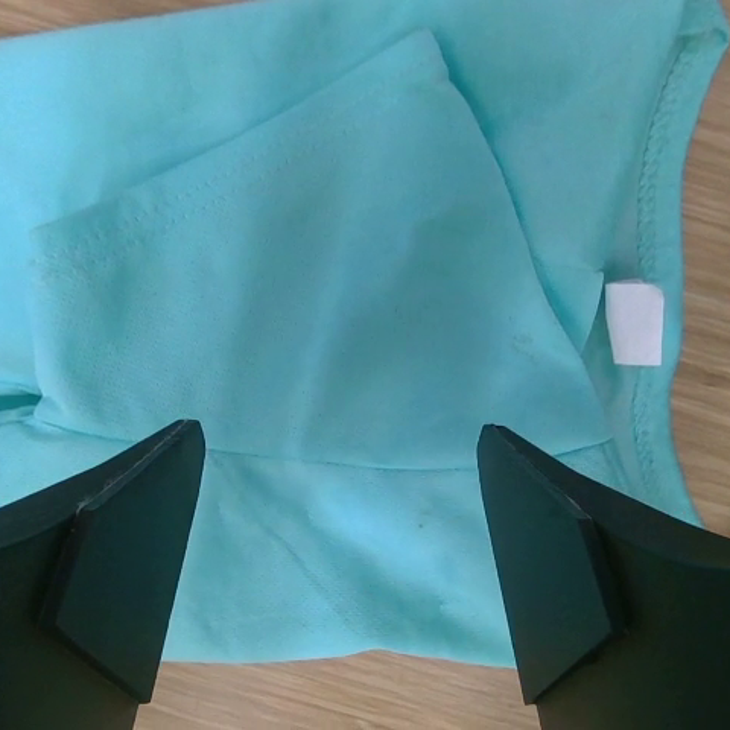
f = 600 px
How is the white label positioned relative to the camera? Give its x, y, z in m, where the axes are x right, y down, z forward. (0.089, -0.019, 0.183)
